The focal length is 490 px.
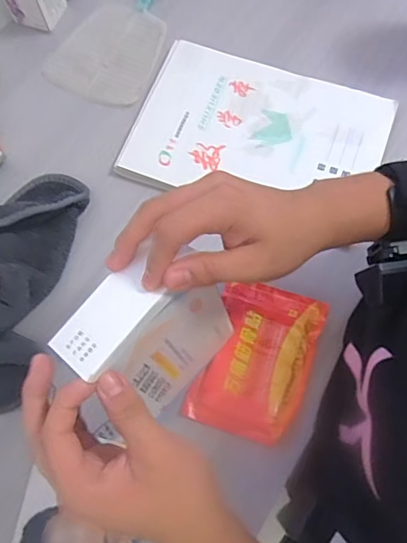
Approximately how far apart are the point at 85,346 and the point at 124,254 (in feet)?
0.206

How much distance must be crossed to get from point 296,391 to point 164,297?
7.40 inches

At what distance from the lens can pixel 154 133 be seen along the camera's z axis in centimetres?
51.1

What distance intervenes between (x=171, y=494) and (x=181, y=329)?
11.6 centimetres

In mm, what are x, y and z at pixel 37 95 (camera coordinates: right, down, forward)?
(-189, -201, 552)

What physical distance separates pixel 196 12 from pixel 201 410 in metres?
0.452

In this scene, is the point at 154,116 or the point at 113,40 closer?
the point at 154,116

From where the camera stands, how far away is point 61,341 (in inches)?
12.37

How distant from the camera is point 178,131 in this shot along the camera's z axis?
1.691 ft

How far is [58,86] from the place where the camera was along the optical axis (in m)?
0.556

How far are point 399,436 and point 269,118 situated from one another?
341 mm

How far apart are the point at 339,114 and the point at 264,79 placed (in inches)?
3.69

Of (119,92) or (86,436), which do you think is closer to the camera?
(86,436)

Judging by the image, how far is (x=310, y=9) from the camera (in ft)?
1.895

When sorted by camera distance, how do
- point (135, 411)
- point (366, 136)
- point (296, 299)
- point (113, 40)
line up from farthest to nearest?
1. point (113, 40)
2. point (366, 136)
3. point (296, 299)
4. point (135, 411)

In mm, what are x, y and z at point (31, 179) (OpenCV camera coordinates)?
(-182, -97, 517)

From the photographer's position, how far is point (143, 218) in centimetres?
31.6

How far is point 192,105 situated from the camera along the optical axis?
0.523m

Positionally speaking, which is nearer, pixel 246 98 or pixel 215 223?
pixel 215 223

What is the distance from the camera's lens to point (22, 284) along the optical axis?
45.0cm

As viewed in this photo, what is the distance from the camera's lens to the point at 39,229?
48.9 cm

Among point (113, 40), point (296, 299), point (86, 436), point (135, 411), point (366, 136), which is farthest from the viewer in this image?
point (113, 40)

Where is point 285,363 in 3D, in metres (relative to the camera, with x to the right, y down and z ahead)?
(0.074, 0.082, 0.440)
